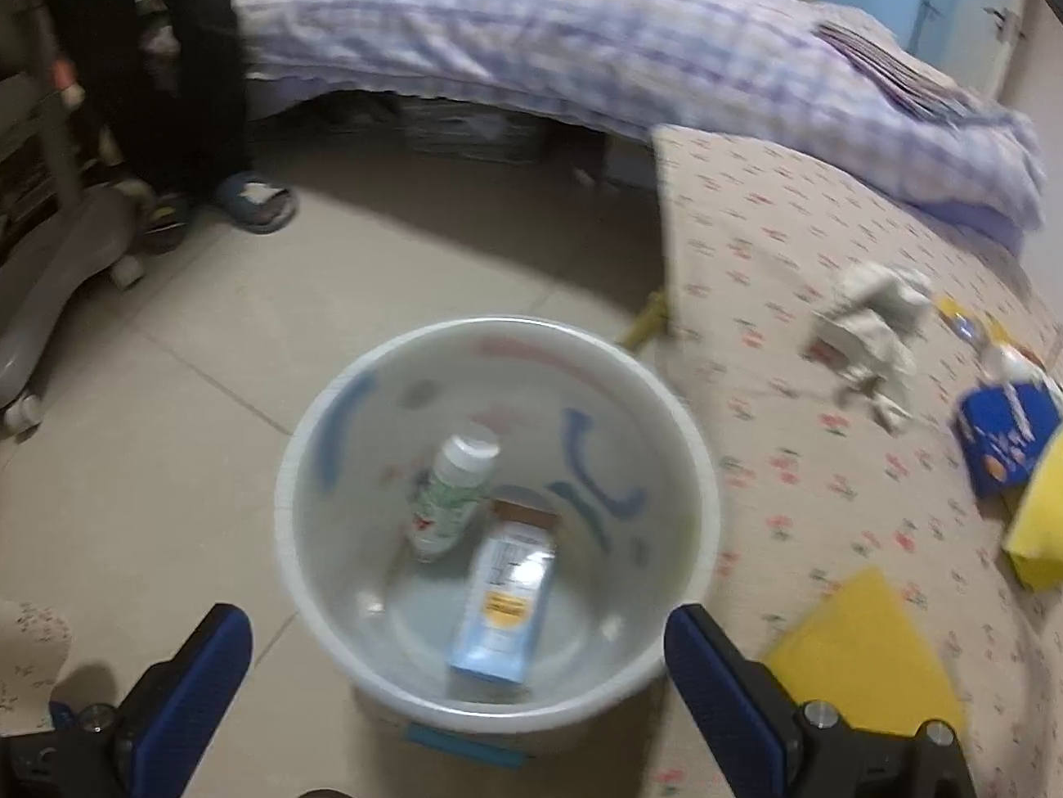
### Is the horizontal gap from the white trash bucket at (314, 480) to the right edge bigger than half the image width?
Yes

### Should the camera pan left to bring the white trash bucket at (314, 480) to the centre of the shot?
Yes

